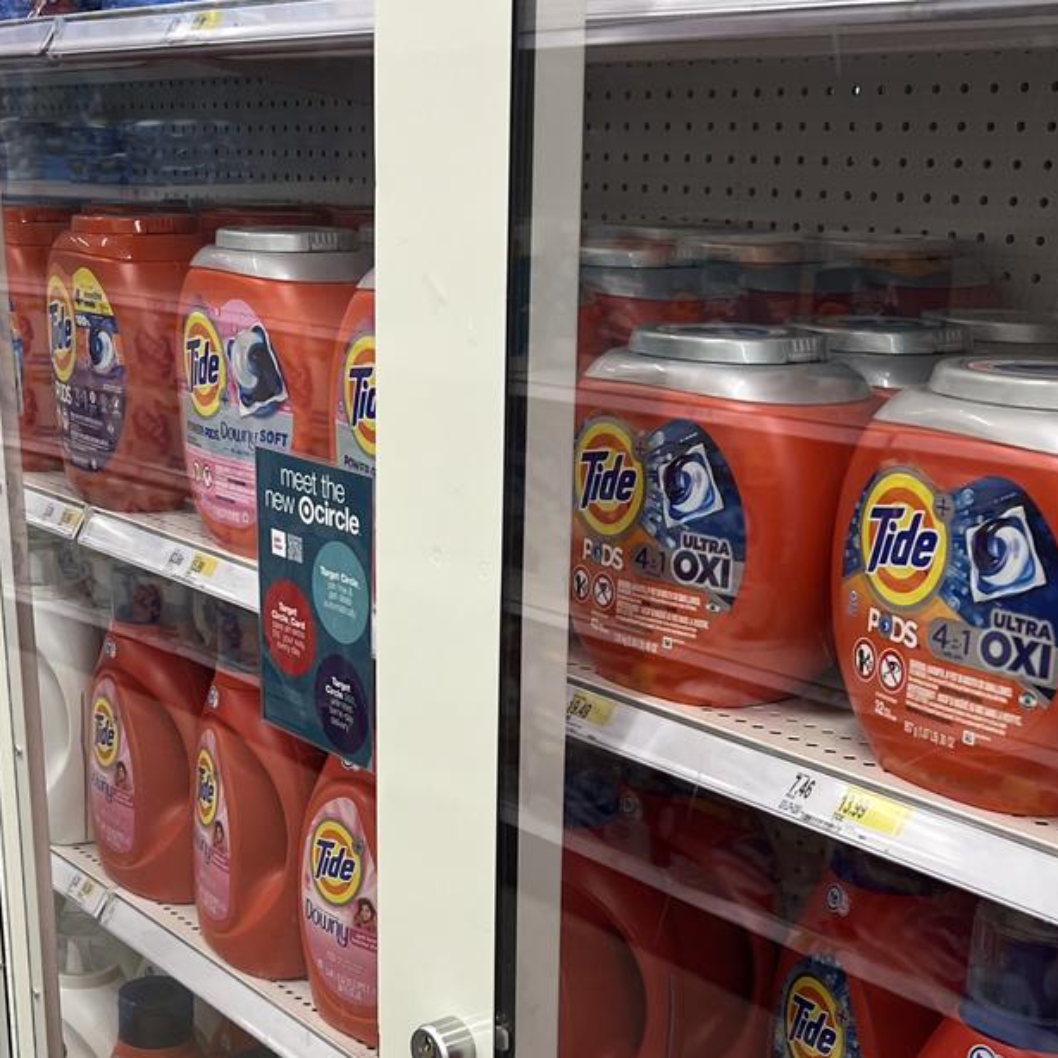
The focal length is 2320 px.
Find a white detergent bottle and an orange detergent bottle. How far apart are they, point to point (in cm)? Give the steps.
White detergent bottle: pixel (61, 690), depth ≈ 201.3 cm
Orange detergent bottle: pixel (1029, 579), depth ≈ 121.9 cm
Difference in the image plane ≈ 62.3 cm
Depth difference = 201.3 - 121.9 = 79.4 cm
Total distance = √(difference in the image plane² + depth difference²) = √(62.3² + 79.4²) = 100.9 cm
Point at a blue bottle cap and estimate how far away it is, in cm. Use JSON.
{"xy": [1039, 986], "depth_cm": 128.5}
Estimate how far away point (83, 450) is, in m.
1.890
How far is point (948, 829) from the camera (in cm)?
123.6
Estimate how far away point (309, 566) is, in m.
1.558
